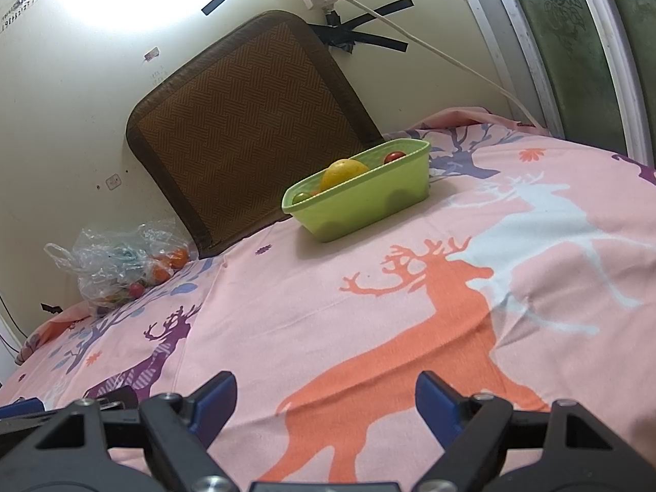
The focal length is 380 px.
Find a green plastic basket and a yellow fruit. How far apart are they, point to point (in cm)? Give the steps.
Green plastic basket: pixel (382, 191), depth ~ 38.0 cm
Yellow fruit: pixel (340, 171), depth ~ 40.2 cm
Difference in the image plane ~ 5.1 cm
Depth difference = 40.2 - 38.0 = 2.2 cm
Straight-line distance = sqrt(difference in the image plane**2 + depth difference**2) = sqrt(5.1**2 + 2.2**2) = 5.6 cm
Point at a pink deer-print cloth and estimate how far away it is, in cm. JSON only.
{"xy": [550, 270], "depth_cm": 20.5}
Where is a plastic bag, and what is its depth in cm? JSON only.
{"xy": [116, 267], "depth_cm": 64.0}
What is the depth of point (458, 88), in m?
0.601
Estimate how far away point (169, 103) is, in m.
0.591
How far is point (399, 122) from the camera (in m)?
0.632
